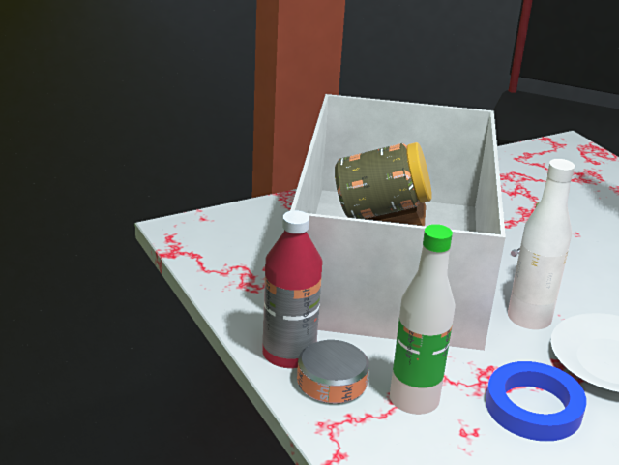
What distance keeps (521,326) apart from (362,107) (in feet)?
1.419

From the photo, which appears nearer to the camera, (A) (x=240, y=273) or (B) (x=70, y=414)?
(A) (x=240, y=273)

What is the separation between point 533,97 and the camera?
3.232 meters

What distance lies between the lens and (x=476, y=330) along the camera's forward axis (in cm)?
119.6

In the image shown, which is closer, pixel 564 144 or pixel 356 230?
pixel 356 230

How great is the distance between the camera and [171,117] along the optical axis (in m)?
4.034

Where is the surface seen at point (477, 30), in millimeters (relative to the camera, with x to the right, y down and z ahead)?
(932, -1120, 5233)

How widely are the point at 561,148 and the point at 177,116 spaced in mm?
2546

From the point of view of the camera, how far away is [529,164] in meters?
1.680

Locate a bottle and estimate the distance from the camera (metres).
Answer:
[543, 252], 1.194 metres

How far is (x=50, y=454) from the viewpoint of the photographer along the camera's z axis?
7.581 feet

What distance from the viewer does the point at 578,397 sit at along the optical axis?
3.620 ft

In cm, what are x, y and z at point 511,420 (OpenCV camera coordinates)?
(23.0, 21.4, 107.5)

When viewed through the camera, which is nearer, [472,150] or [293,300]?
[293,300]

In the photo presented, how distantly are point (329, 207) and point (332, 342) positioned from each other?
39.1 centimetres

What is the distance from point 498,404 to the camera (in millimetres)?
1086

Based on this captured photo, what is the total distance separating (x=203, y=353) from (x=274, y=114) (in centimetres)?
70.2

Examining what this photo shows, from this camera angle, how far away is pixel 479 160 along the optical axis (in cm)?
148.6
